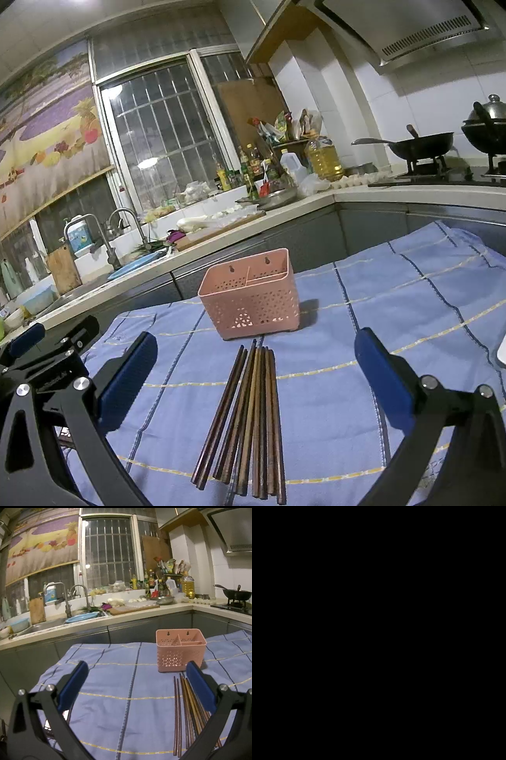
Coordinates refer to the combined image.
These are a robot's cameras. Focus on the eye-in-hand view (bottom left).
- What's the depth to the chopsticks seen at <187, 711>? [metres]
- Approximately 0.220 metres.
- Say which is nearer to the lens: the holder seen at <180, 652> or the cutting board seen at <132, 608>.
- Pretty sure it's the holder.
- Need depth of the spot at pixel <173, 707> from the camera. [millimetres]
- 244 millimetres or so.
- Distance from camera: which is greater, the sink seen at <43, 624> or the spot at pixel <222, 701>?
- The farther one is the sink seen at <43, 624>.
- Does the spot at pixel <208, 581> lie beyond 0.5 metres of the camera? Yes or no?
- Yes.
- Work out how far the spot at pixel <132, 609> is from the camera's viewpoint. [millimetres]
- It's roughly 880 millimetres from the lens.
